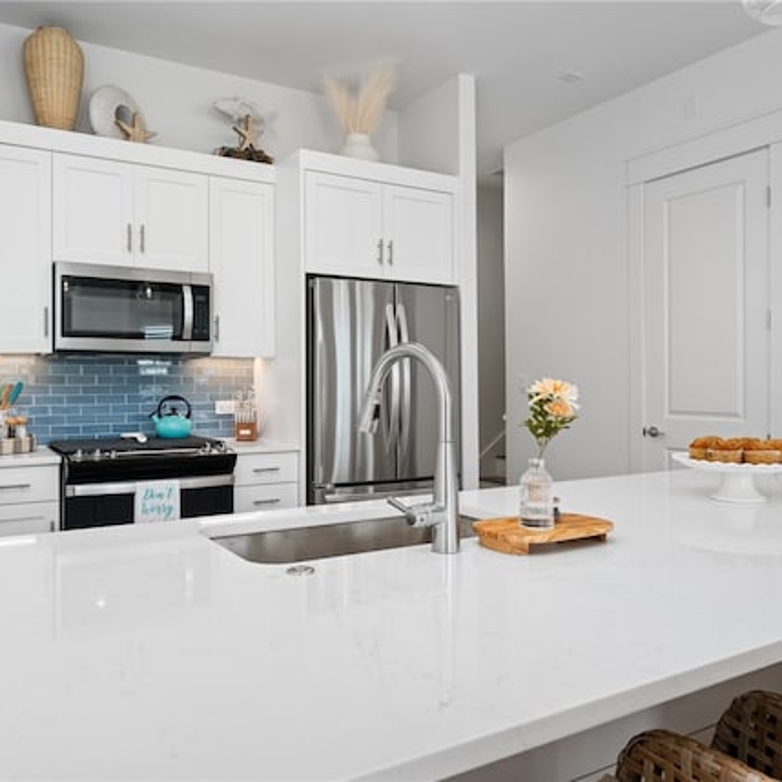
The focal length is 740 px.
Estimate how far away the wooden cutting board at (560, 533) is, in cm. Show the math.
Endpoints: (477, 538), (613, 528)
True size ≈ 26.9 cm
Size in the image = √((613 − 477)² + (538 − 528)²) = 136 px
Depth = focal length × true size / size in the image = 740 × 26.9 / 136 = 146.4 cm
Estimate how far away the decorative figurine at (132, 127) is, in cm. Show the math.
Endpoints: (120, 107), (146, 143)
True size ≈ 21.7 cm
Size in the image = √((146 − 120)² + (143 − 107)²) = 44 px
Depth = focal length × true size / size in the image = 740 × 21.7 / 44 = 365.0 cm
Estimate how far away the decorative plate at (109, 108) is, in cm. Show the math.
Endpoints: (112, 85), (112, 138)
True size ≈ 25.7 cm
Size in the image = 138 − 85 = 53 px
Depth = focal length × true size / size in the image = 740 × 25.7 / 53 = 358.8 cm
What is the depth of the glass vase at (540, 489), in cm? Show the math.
Endpoints: (537, 457), (537, 528)
True size ≈ 14.3 cm
Size in the image = 528 − 457 = 71 px
Depth = focal length × true size / size in the image = 740 × 14.3 / 71 = 149.0 cm
